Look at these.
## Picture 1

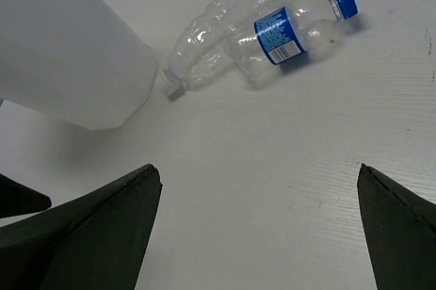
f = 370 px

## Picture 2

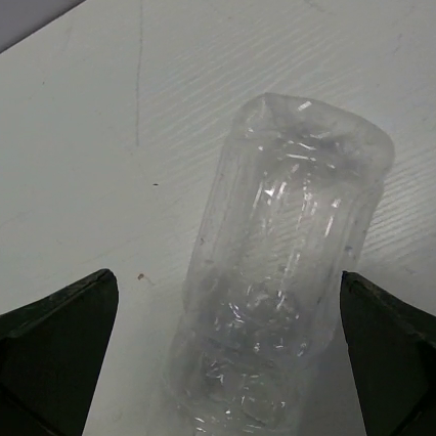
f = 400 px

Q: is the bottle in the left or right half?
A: right
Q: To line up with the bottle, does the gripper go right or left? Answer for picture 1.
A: right
